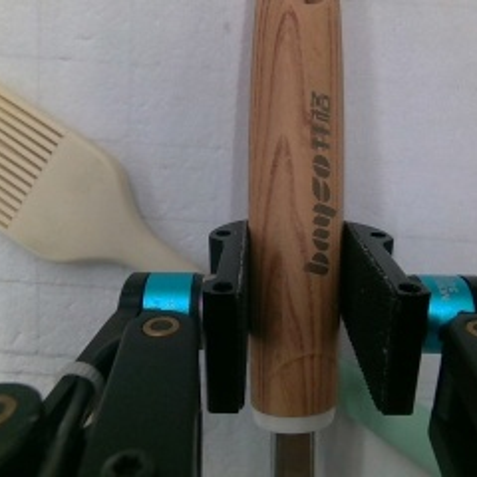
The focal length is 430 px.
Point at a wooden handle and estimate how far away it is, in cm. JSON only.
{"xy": [297, 68], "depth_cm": 8.2}
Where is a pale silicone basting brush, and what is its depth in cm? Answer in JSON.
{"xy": [42, 183], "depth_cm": 10.9}
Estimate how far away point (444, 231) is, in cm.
11.3
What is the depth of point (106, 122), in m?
0.11
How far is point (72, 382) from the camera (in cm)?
6.2
